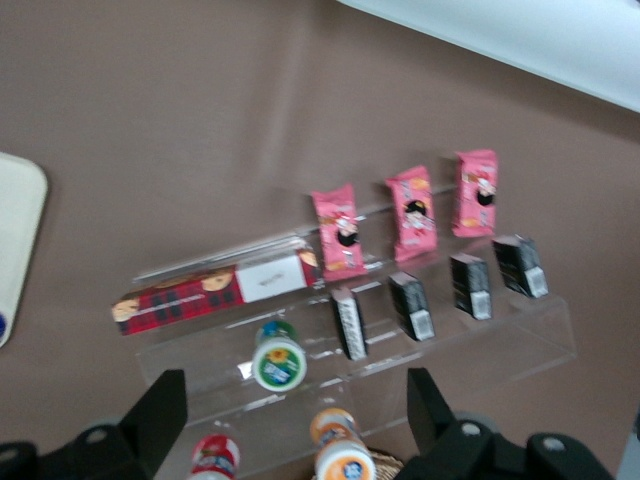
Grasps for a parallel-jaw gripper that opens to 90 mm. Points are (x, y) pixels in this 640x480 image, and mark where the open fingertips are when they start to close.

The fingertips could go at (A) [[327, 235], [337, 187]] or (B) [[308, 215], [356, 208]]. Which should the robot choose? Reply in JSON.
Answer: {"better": "B", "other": "finger_hits_object"}

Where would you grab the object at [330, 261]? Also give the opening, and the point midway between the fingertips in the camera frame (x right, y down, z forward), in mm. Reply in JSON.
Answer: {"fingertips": [[303, 219], [362, 205]], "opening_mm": 83, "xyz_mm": [12, -39, 530]}

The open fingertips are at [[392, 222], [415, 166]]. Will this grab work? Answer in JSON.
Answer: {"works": false, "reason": "finger_hits_object"}

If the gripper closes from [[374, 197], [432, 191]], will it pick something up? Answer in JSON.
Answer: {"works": true}

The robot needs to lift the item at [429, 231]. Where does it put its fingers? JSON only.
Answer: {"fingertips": [[381, 226], [434, 213]]}

